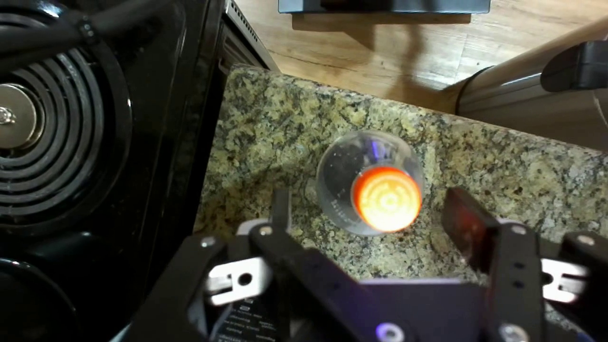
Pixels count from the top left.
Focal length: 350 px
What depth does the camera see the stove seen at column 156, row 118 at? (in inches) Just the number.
13.1
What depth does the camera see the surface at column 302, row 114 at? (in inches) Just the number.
14.9
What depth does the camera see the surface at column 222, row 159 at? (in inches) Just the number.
15.2
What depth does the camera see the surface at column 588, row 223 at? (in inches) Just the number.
14.6
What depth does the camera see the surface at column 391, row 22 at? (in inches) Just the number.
46.6
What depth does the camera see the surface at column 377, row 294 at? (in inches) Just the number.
3.5
